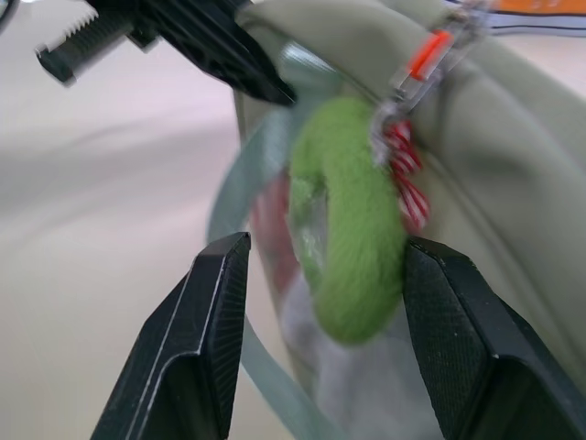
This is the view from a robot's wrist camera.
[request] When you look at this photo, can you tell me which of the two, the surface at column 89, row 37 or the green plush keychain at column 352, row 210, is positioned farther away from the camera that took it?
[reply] the surface at column 89, row 37
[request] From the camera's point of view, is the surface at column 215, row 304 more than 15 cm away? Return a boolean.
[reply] false
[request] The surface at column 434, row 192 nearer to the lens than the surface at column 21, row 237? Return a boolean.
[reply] true
